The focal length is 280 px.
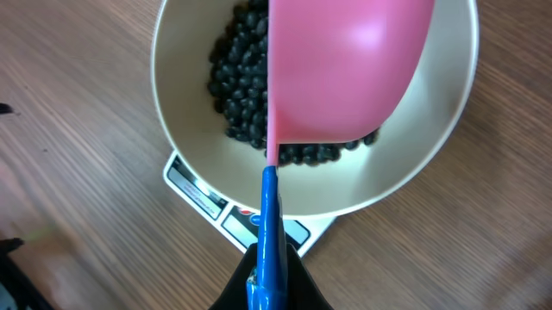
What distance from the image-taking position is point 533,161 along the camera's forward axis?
0.200m

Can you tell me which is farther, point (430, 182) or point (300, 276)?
point (430, 182)

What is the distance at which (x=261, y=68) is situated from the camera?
189mm

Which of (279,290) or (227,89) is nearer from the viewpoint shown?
(279,290)

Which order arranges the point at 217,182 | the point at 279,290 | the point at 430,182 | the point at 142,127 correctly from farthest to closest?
the point at 142,127, the point at 430,182, the point at 217,182, the point at 279,290

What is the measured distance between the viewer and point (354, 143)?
19.2 cm

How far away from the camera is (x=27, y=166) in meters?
0.354

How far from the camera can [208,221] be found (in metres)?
0.282

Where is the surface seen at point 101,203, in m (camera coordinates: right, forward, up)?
(-0.199, 0.321, -0.057)

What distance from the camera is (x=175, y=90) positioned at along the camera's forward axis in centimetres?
17.9

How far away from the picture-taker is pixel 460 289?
220mm

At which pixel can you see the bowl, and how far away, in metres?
(185, 103), 0.184 metres

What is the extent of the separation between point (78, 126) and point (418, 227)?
0.370m

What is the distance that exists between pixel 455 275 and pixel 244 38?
24.3cm

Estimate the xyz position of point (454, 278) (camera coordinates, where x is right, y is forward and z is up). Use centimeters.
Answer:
(14.4, 22.1, -9.9)

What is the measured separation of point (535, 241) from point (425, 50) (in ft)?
0.552

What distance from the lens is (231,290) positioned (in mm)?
63

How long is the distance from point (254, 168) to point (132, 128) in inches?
6.90
